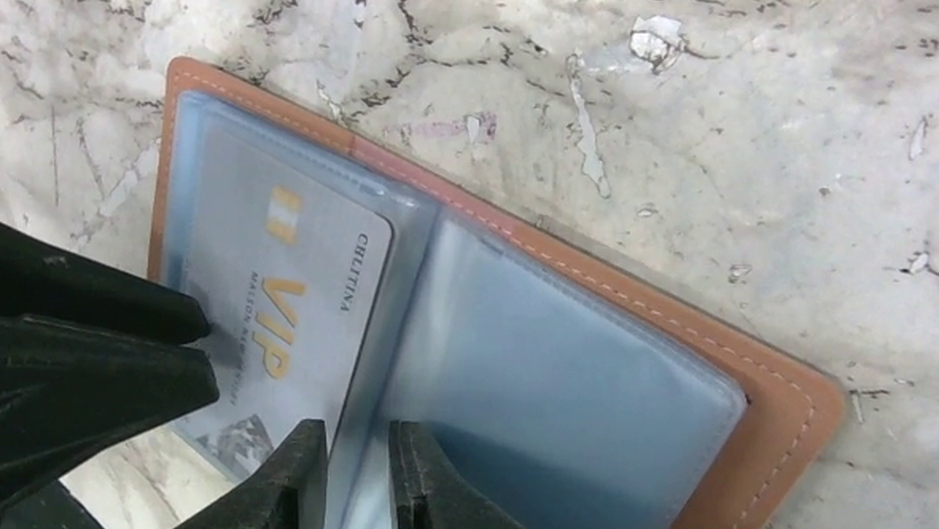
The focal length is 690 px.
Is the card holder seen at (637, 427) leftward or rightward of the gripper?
right
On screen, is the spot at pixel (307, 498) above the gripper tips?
no
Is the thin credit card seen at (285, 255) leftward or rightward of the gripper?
left
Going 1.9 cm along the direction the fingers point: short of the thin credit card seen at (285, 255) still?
yes
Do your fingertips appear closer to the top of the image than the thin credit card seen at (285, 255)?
no
